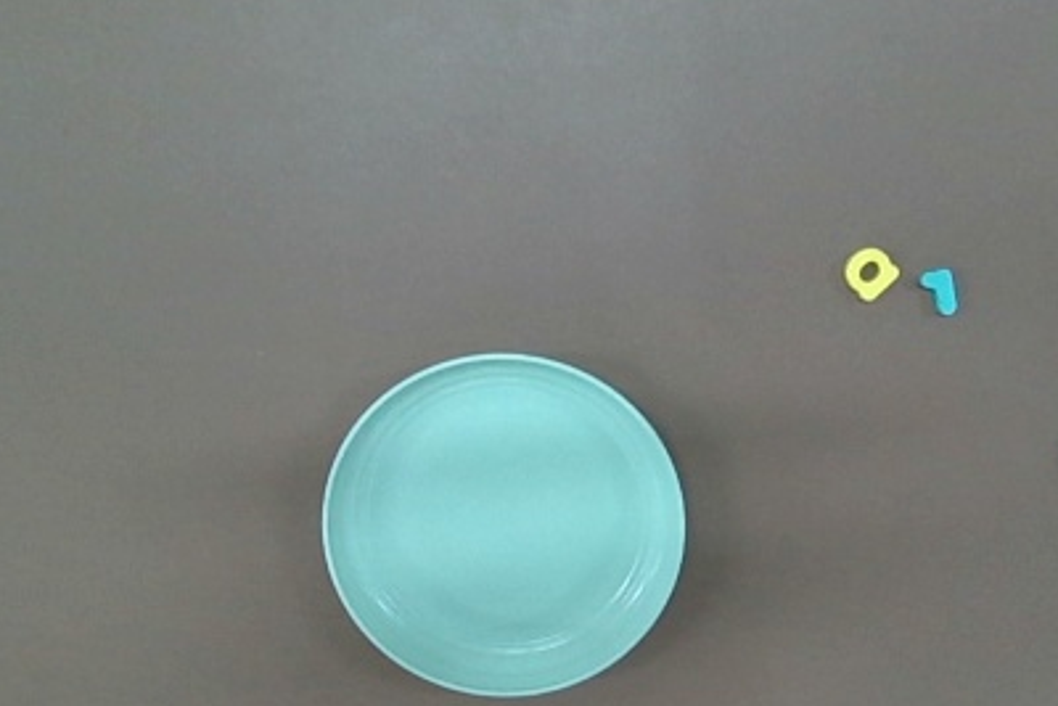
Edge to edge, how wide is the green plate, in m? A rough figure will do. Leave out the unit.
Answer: 0.20
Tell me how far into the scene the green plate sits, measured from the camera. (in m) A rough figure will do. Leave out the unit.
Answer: 0.58
